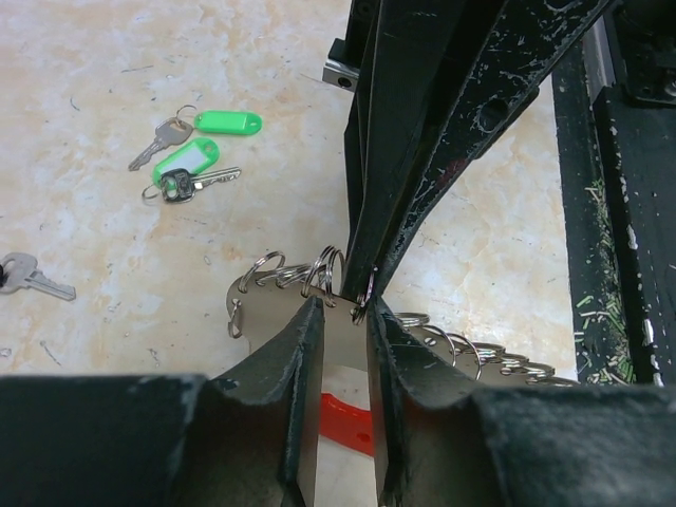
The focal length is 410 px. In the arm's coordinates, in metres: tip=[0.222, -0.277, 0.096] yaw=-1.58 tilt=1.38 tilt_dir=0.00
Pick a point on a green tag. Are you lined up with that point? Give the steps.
Green tag: at (214, 121)
Going straight down, the gripper lands at: (347, 324)
Offset right in the picture ≈ -0.098 m
Offset up in the picture ≈ 0.170 m
Picture right, in the arm's axes = (cos(yaw), sin(yaw)) = (cos(-1.58), sin(-1.58)) = (-0.009, -1.000)
Picture up, in the arm's axes = (-sin(yaw), cos(yaw)) = (1.000, -0.009)
Move = offset right × picture right + offset up × picture up = -0.098 × (-0.009, -1.000) + 0.170 × (1.000, -0.009) = (0.171, 0.096) m
New position = tip + move = (0.222, -0.277) + (0.171, 0.096) = (0.393, -0.181) m
Length of the move = √(0.171² + 0.096²) = 0.196 m
Lined up (within 0.02 m)? 0.196 ≥ 0.02, so no
